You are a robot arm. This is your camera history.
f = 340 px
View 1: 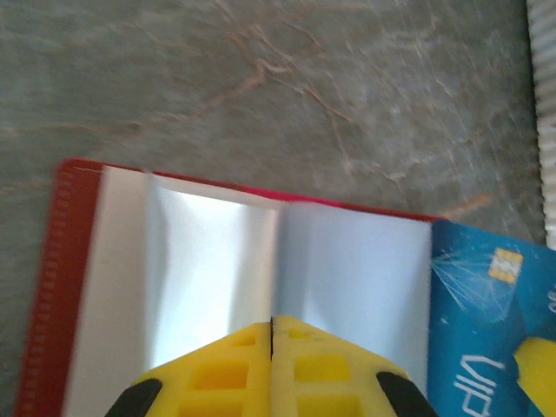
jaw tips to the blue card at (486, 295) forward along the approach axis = 2.8 centimeters
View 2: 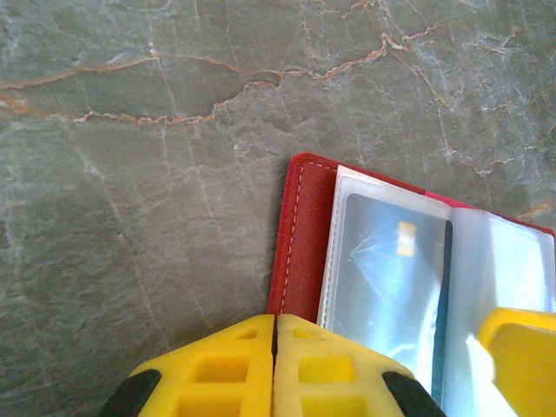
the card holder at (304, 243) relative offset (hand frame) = Right: 0.7 centimeters, then up: 2.0 centimeters, then forward: 1.6 centimeters
